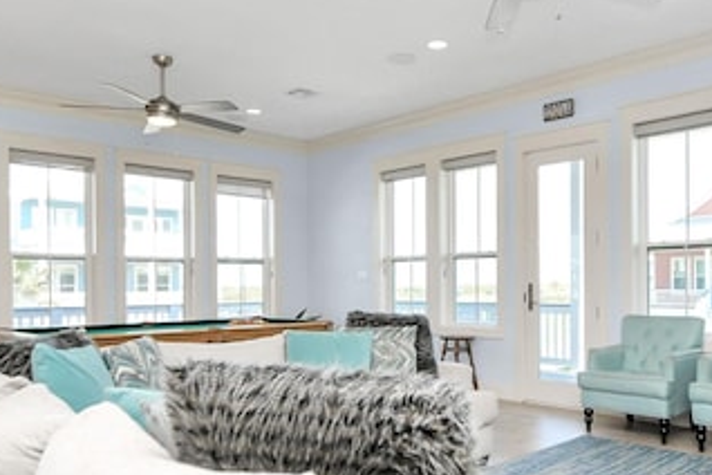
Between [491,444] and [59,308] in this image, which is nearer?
[491,444]

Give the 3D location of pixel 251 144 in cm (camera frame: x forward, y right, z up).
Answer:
(796, -115, 105)

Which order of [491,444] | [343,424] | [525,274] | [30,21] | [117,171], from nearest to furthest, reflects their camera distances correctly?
1. [343,424]
2. [491,444]
3. [30,21]
4. [525,274]
5. [117,171]

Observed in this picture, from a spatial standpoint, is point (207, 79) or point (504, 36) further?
point (207, 79)

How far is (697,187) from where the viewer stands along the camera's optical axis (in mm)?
4761

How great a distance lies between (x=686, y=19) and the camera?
435cm

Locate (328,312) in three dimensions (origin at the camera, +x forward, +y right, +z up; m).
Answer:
(8.06, -0.30, -0.92)

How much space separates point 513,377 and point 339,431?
5026 mm

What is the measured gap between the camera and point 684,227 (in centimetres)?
482

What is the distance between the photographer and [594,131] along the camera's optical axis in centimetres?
538

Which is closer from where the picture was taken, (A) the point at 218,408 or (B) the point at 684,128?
(A) the point at 218,408

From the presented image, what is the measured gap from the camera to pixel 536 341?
5.81 m

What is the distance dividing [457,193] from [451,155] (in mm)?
387

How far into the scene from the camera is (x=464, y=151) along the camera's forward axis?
256 inches

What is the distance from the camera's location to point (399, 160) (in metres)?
7.19

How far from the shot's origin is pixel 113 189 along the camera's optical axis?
273 inches

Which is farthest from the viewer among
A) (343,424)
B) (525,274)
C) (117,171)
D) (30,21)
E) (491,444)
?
(117,171)

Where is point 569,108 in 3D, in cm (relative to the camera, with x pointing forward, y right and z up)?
(557, 183, 108)

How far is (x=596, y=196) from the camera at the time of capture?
5.35m

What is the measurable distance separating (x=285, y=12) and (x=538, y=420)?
346cm

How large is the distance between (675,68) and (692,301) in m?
1.76

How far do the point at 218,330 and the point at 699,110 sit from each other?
3.94 m

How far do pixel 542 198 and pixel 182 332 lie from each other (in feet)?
10.6
